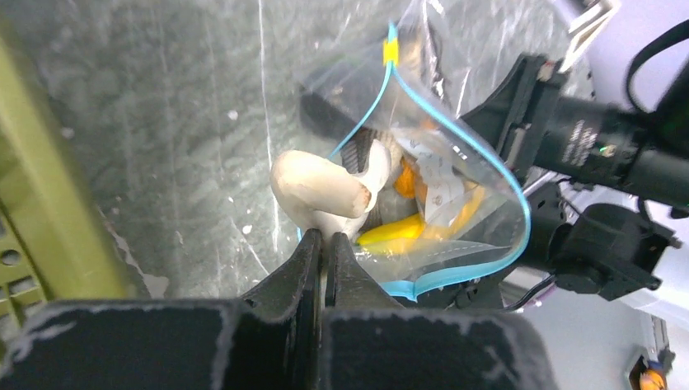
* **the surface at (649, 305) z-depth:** 31.8 cm.
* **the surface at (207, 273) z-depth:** 29.0 cm.
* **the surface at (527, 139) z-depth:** 25.0 cm.
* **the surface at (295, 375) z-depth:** 6.0 cm.
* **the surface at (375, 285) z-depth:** 8.9 cm.
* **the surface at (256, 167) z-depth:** 30.1 cm.
